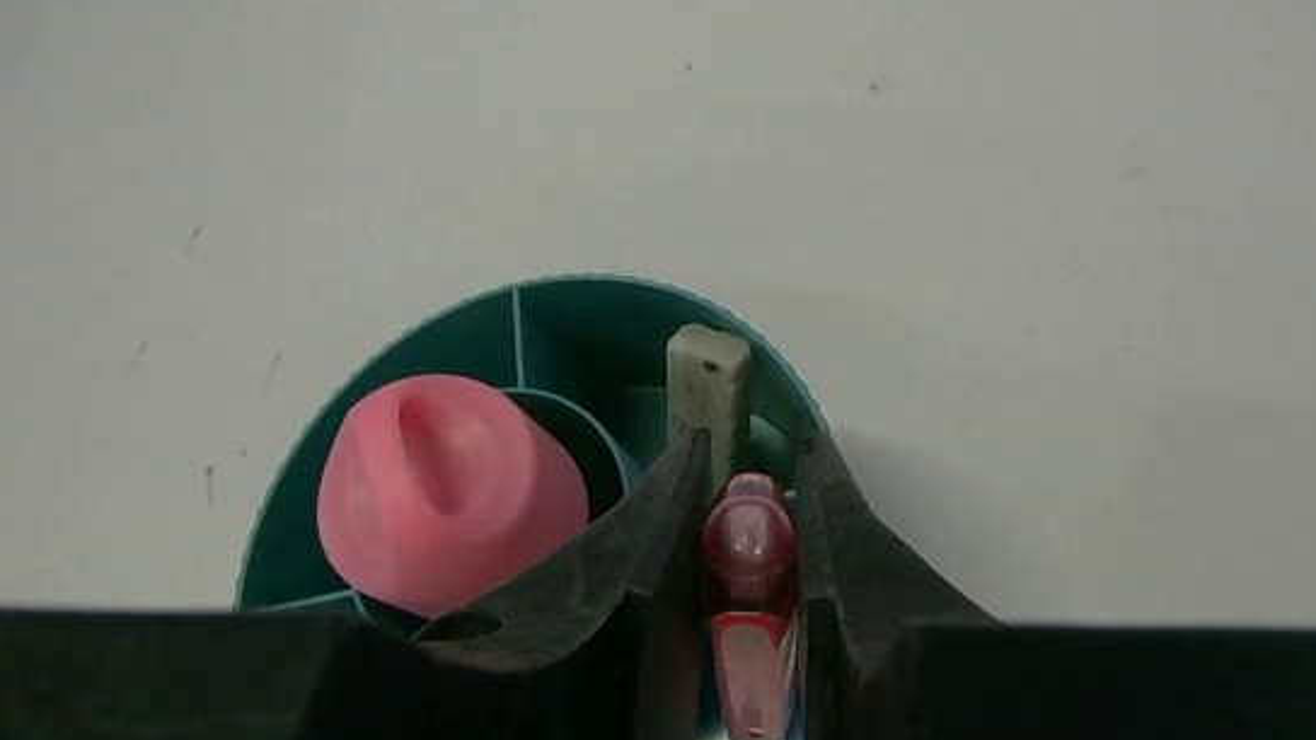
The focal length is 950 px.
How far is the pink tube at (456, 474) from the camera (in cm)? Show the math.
Actual span: about 4.2 cm
Edges: (329, 562), (534, 421)
Span in the image = sqrt((534 - 329)^2 + (562 - 421)^2) = 249 px
Depth = focal length * actual span / span in the image = 950 * 4.2 / 249 = 16.0 cm
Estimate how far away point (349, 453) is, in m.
0.16
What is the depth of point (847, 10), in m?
0.41
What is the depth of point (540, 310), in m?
0.26
